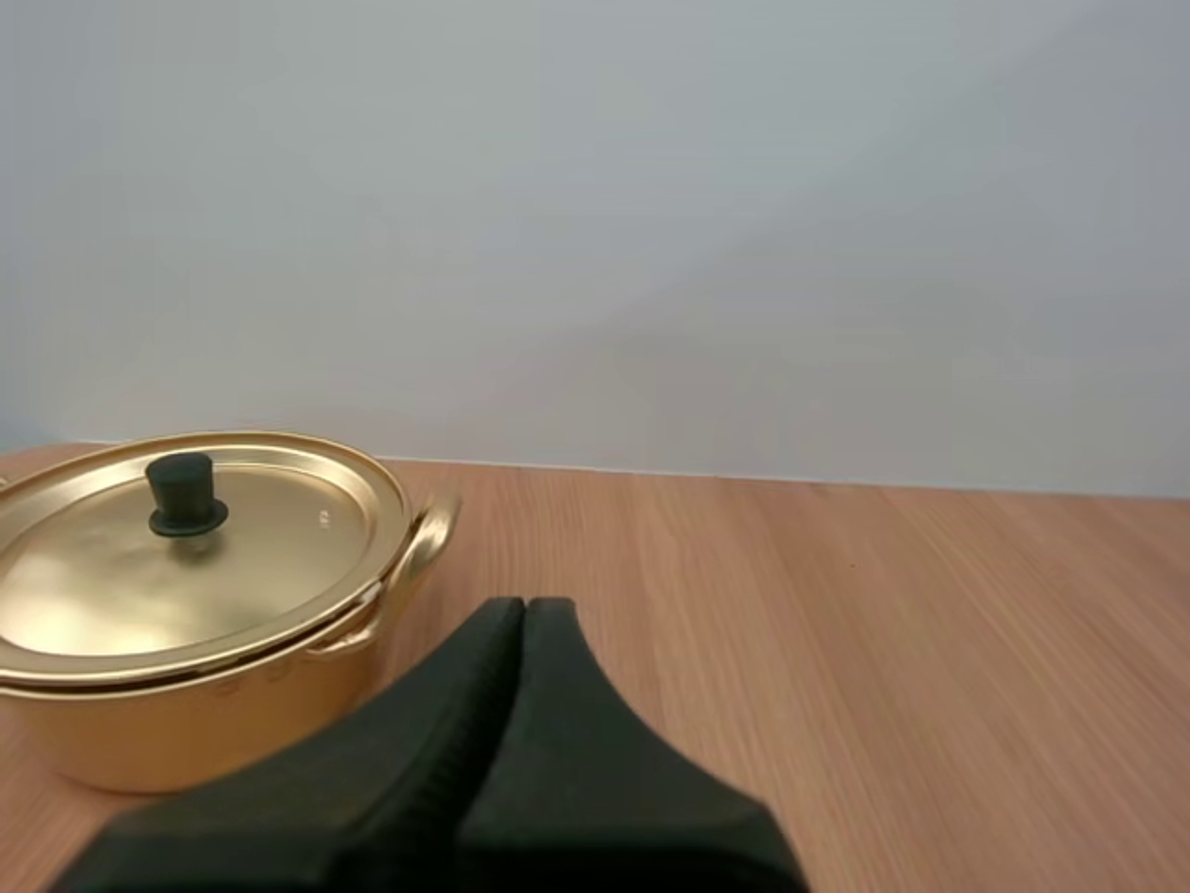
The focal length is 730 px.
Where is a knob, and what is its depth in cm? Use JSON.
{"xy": [188, 506], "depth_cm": 26.6}
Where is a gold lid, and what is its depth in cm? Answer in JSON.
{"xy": [114, 599], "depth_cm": 23.8}
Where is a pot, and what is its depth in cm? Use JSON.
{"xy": [205, 586], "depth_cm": 24.7}
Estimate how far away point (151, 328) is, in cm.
44.7
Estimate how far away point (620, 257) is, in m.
0.444
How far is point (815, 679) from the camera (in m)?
0.338
